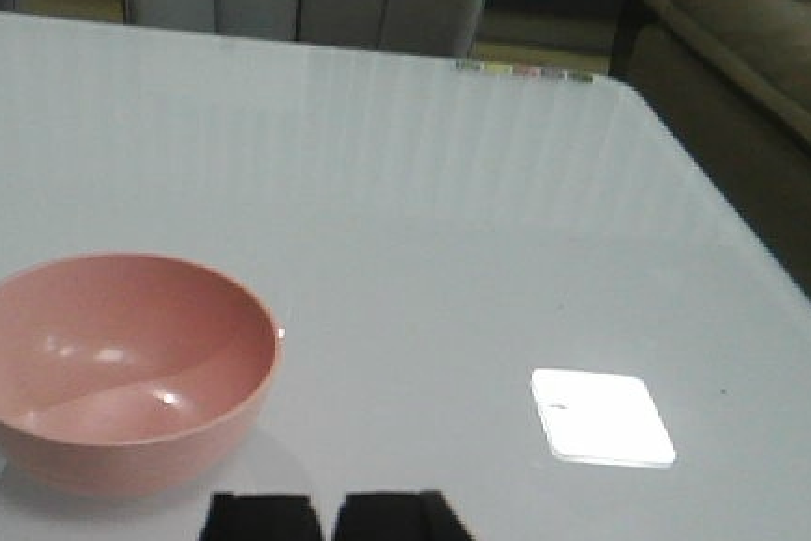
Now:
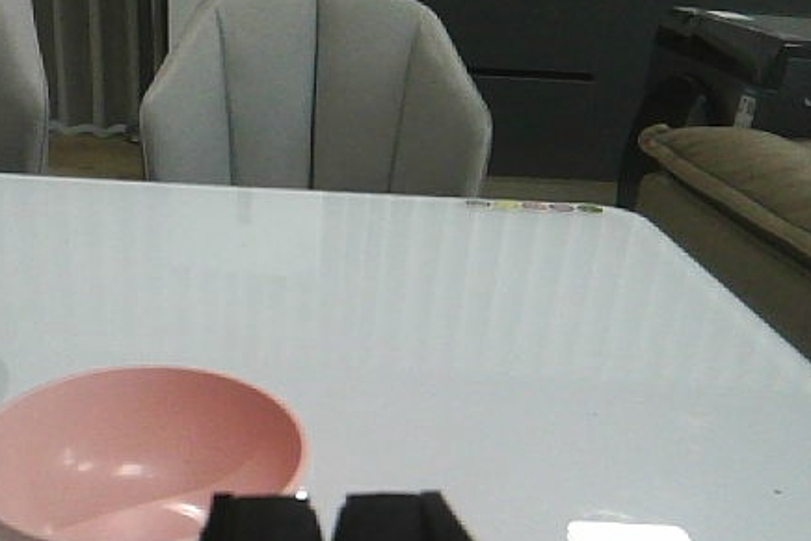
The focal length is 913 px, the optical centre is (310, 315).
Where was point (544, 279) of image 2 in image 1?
[526, 157]
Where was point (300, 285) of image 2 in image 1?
[282, 154]
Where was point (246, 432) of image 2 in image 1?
[223, 322]
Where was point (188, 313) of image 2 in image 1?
[169, 181]
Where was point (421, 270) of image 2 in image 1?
[404, 141]
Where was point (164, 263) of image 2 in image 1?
[145, 123]
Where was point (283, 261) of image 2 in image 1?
[266, 125]
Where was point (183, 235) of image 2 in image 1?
[164, 91]
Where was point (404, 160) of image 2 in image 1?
out of view
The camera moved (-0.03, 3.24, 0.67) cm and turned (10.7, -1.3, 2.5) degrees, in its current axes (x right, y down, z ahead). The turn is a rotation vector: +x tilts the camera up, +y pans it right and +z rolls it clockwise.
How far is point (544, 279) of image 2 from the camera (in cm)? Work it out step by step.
Match in image 1: (526, 157)
Lens distortion: small
Without the rotation = (526, 157) rotated by (-10.7, 1.3, -2.5) degrees = (541, 319)
Disparity in y = 319 - 279 = 40 px
Pixels from centre = 319 - 315 = 4 px
Depth = (focal length × move down - pixels from centre × move ahead) / disparity = (913 × 3.24 - 4 × 0.67) / 40 = (2958.12 - 2.68) / 40 = 2955.44 / 40 = 73.9 cm
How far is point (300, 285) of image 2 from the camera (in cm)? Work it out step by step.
Match in image 1: (282, 154)
Lens distortion: small
Without the rotation = (282, 154) rotated by (-10.7, 1.3, -2.5) degrees = (300, 327)
Disparity in y = 327 - 285 = 42 px
Pixels from centre = 327 - 315 = 12 px
Depth = (focal length × move down - pixels from centre × move ahead) / disparity = (913 × 3.24 - 12 × 0.67) / 42 = (2958.12 - 8.04) / 42 = 2950.08 / 42 = 70.2 cm
